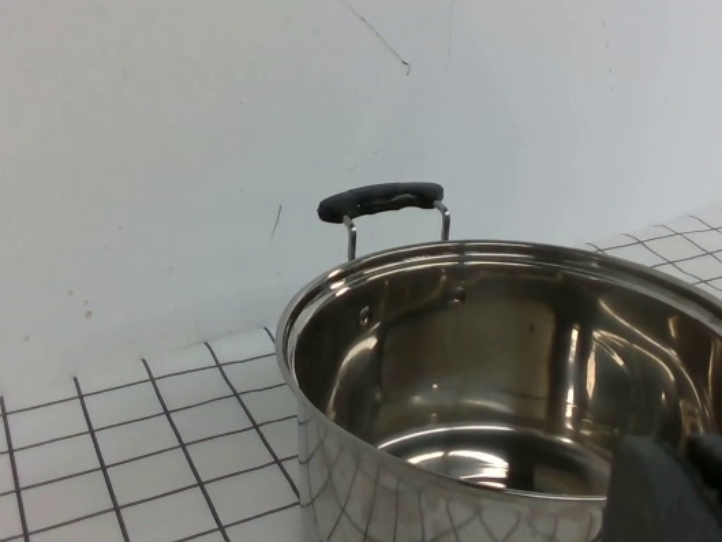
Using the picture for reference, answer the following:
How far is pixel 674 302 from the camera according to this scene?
44.1cm

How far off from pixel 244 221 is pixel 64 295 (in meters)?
0.131

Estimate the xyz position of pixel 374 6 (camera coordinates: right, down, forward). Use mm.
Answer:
(9, -184, 578)

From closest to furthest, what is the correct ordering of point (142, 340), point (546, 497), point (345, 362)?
point (546, 497) → point (345, 362) → point (142, 340)

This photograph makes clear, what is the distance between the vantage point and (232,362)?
22.76 inches

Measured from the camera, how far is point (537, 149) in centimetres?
72.1

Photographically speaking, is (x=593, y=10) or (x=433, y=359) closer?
(x=433, y=359)

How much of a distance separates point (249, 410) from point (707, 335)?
27.5 cm

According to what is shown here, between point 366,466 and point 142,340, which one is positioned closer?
point 366,466

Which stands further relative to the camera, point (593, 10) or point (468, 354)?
point (593, 10)

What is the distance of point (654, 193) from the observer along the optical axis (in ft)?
2.758

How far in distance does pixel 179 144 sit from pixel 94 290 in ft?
0.363

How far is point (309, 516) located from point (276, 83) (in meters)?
0.301

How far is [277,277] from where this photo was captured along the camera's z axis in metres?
0.618

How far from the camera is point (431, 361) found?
49.8 cm

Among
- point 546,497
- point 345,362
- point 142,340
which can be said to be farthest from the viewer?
point 142,340

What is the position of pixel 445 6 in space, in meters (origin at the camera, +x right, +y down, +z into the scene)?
(0.062, -0.194, 0.611)

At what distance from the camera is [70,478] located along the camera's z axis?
460 millimetres

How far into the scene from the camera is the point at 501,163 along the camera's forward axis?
70.4cm

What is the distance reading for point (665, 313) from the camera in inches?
17.50

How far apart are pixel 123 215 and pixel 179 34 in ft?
0.389

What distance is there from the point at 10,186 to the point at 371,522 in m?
0.303

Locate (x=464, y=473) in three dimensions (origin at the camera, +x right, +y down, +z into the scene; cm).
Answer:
(6.1, 11.9, 48.5)
